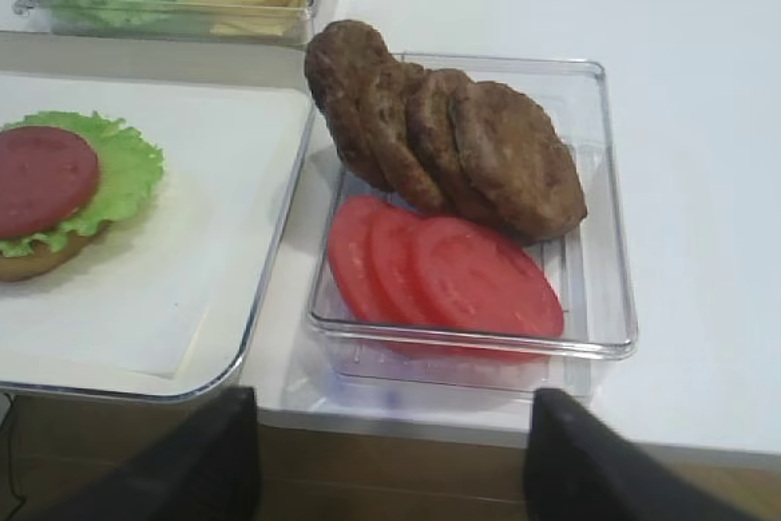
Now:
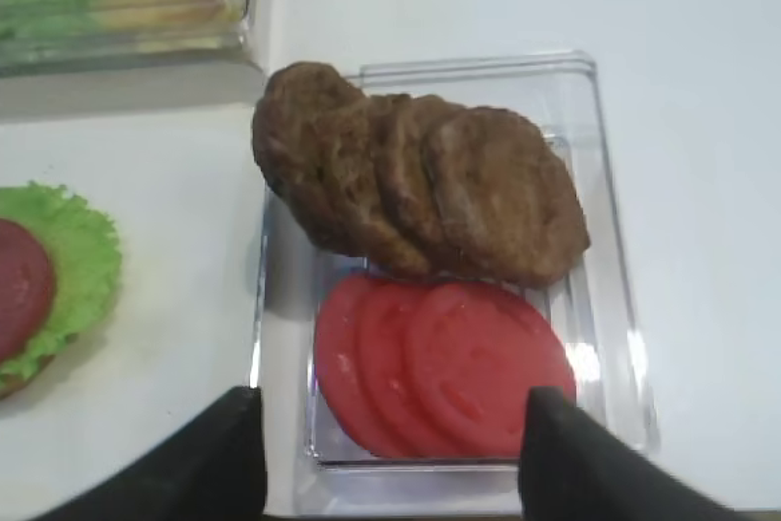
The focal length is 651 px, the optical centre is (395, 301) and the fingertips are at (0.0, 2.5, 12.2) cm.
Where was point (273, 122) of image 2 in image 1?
[326, 45]
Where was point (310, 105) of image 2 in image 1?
[358, 52]
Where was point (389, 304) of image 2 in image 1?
[400, 222]
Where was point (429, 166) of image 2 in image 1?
[453, 113]
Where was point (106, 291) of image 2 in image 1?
[144, 194]
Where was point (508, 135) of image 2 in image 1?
[524, 113]
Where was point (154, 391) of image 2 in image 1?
[168, 289]
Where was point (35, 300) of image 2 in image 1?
[78, 190]
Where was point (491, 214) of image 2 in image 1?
[502, 157]
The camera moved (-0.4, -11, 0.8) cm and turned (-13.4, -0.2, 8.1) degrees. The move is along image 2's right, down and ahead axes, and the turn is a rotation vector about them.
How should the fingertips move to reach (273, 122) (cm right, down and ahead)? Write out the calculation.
Match in image 1: (326, 45)
Lens distortion: small
Without the rotation = (326, 45) rotated by (13.4, 0.2, -8.1) degrees = (268, -137)
Shift in y = -137 − 122 = -259 px
Pixels from centre = -137 − 301 = -438 px
Depth = (focal length × move down − pixels from centre × move ahead) ÷ shift = (651 × (-11) − (-438) × 0.8) ÷ (-259) = (-7161 − (-350.4)) ÷ (-259) = -6810.6 ÷ (-259) = 26.3 cm
Right of the camera = (x − centre x) × depth ÷ focal length = (273 − 395) × 26.3 ÷ 651 = -4.9 cm
Down from the camera = (y − centre y) × depth ÷ focal length = (122 − 301) × 26.3 ÷ 651 = -7.2 cm
From the fingertips = (right, down, depth) − fingertips = (-4.9, -7.2, 26.3) − (0.0, 2.5, 12.2) = (-4.9, -9.7, 14.1) cm
Would closing now pinch that exact spot? no
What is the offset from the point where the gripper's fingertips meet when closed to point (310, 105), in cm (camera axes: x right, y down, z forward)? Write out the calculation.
Match in image 1: (358, 52)
Lens distortion: small
Without the rotation = (358, 52) rotated by (13.4, 0.2, -8.1) degrees = (305, -134)
Shift in y = -134 − 105 = -239 px
Pixels from centre = -134 − 301 = -435 px
Depth = (focal length × move down − pixels from centre × move ahead) ÷ shift = (651 × (-11) − (-435) × 0.8) ÷ (-239) = (-7161 − (-348)) ÷ (-239) = -6813 ÷ (-239) = 28.5 cm
Right of the camera = (x − centre x) × depth ÷ focal length = (310 − 395) × 28.5 ÷ 651 = -3.7 cm
Down from the camera = (y − centre y) × depth ÷ focal length = (105 − 301) × 28.5 ÷ 651 = -8.6 cm
From the fingertips = (right, down, depth) − fingertips = (-3.7, -8.6, 28.5) − (0.0, 2.5, 12.2) = (-3.7, -11.1, 16.3) cm
Would closing now pinch that exact spot? no
